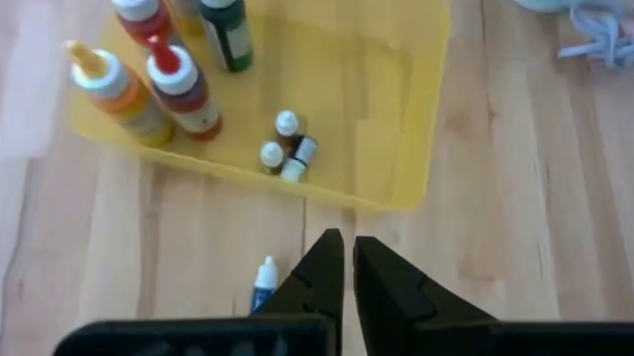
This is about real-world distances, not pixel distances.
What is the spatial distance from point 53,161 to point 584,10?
0.522 m

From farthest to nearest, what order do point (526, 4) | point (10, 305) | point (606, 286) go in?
point (526, 4), point (606, 286), point (10, 305)

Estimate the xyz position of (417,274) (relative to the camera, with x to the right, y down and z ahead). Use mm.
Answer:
(22, 21, 75)

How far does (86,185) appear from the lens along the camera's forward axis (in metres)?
0.294

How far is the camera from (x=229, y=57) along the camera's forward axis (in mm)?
302

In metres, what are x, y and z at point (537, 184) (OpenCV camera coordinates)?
(0.207, 0.006, 0.326)

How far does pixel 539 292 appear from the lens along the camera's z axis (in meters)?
0.302

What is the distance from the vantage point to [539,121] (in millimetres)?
342

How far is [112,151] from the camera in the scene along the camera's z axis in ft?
0.992

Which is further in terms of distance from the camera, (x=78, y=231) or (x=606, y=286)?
(x=606, y=286)

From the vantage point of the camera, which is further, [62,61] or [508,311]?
[62,61]

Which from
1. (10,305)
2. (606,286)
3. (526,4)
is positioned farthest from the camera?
(526,4)

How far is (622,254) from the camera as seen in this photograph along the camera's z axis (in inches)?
12.41

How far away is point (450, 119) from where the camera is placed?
336mm

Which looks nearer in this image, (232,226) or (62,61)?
(232,226)

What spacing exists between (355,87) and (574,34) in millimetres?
247

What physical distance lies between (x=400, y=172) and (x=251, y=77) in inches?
6.41

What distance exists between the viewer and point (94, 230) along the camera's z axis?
28.6cm

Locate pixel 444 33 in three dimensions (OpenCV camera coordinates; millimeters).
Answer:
(126, -142, 346)

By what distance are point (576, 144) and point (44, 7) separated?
523 mm

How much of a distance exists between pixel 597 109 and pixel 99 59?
436mm

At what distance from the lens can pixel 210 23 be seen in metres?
0.262

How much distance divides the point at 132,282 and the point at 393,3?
14.00 inches
